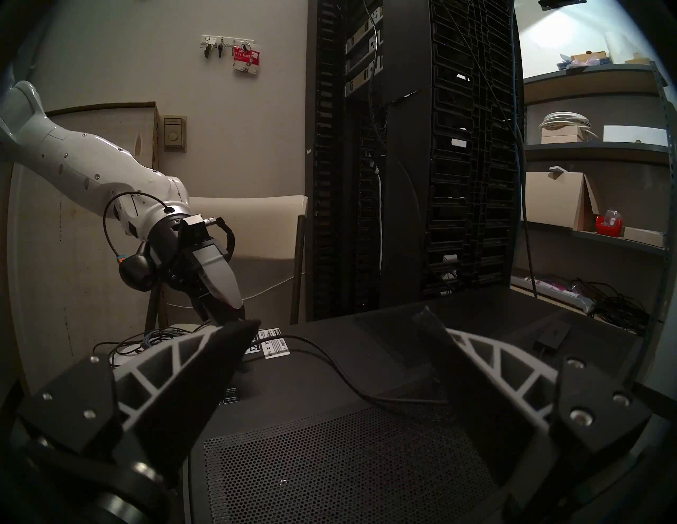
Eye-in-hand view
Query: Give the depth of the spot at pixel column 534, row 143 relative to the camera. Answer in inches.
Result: About 46.1 in
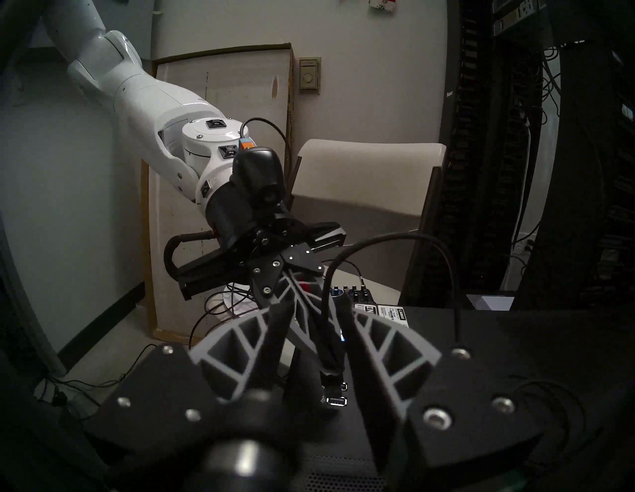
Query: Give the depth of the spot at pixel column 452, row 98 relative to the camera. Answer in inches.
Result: About 31.5 in
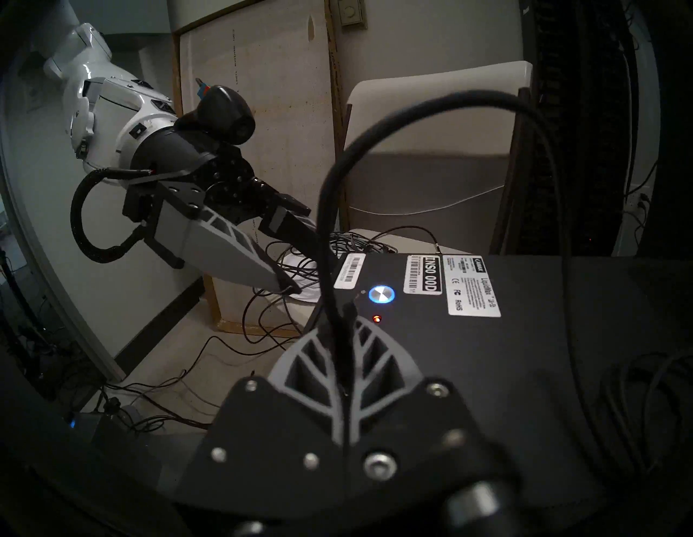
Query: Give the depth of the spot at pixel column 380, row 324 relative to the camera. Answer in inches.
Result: About 6.1 in
